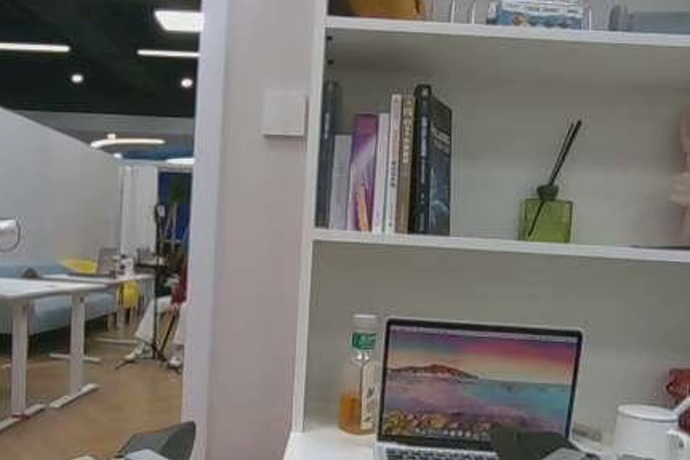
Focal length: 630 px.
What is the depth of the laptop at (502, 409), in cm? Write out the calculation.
Physical span ≈ 29.2 cm
Edges: (381, 402), (571, 414)
Span in the image = √((571 − 381)² + (414 − 402)²) = 190 px
Depth = focal length × physical span / span in the image = 630 × 29.2 / 190 = 96.8 cm
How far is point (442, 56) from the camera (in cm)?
111.6
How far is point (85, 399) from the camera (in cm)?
406.8
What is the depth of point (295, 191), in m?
1.254
